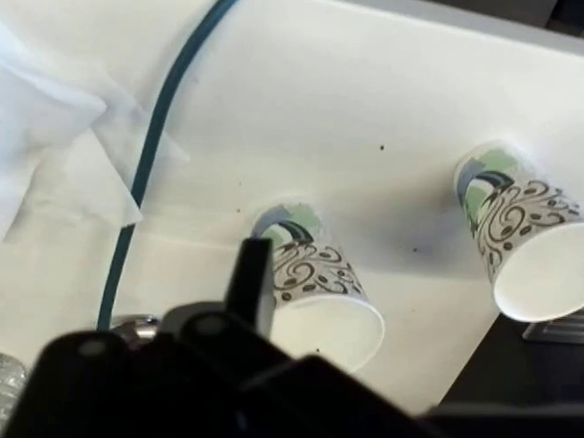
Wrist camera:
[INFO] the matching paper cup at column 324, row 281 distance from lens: 41.5 centimetres
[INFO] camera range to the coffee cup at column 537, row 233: 39.6 centimetres
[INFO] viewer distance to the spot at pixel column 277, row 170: 45.9 centimetres
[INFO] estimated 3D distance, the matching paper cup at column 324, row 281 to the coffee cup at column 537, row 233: 13.5 centimetres
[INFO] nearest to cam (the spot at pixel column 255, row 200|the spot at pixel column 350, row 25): the spot at pixel column 350, row 25
